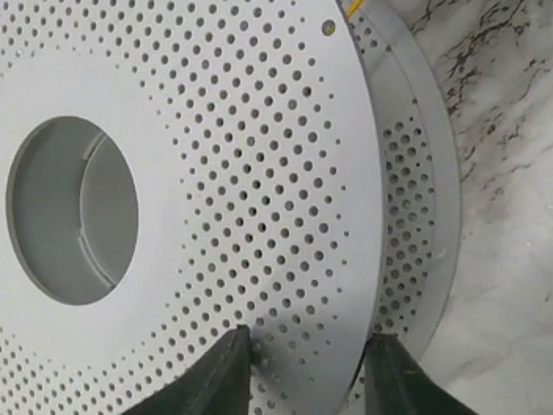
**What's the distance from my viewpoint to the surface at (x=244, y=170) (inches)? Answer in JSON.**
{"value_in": 6.0}

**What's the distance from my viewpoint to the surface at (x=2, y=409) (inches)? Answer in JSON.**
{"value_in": 7.9}

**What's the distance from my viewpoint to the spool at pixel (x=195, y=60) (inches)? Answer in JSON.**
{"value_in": 6.3}

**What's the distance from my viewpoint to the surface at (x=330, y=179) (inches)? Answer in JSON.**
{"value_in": 5.5}

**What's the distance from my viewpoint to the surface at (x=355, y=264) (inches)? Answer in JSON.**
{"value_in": 5.4}

